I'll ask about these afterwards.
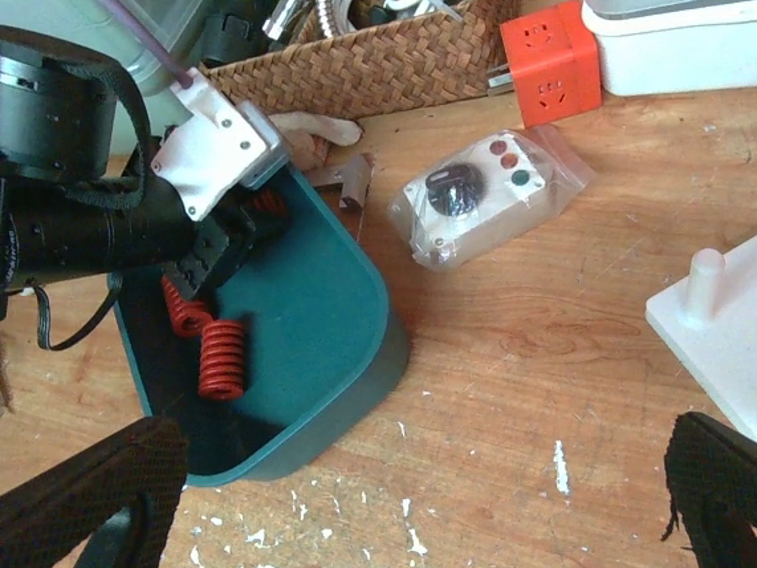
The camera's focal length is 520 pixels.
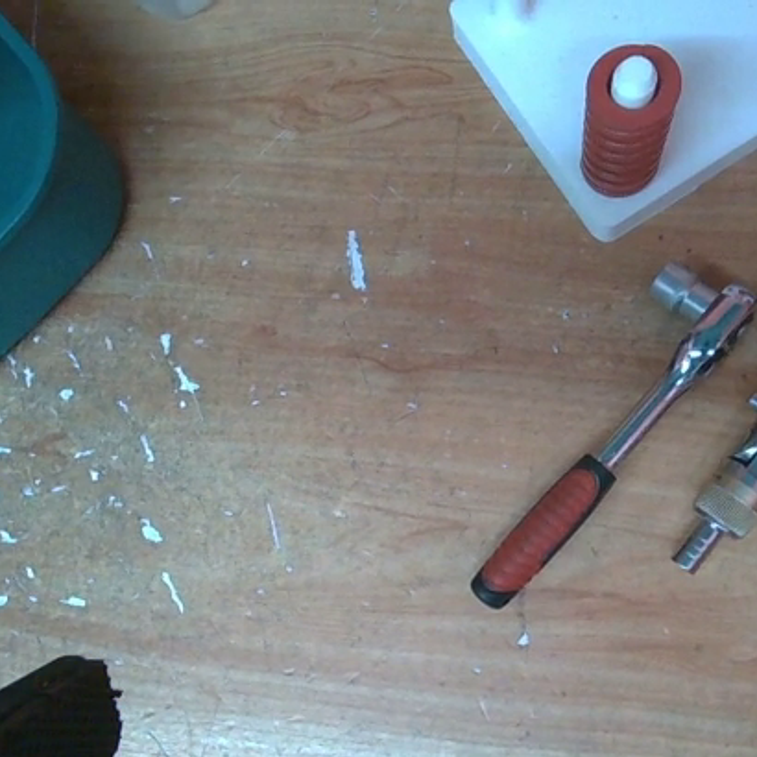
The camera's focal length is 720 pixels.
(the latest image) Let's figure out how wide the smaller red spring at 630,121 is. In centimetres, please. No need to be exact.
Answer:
About 3 cm
